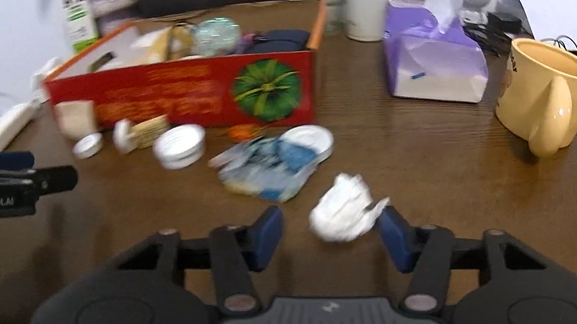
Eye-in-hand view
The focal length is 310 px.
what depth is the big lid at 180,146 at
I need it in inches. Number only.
8.8
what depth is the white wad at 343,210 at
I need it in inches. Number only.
6.7
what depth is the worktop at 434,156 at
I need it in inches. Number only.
9.3
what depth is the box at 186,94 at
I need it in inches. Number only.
9.6
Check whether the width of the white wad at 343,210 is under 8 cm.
Yep
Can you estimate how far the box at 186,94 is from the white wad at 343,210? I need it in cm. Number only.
17.0
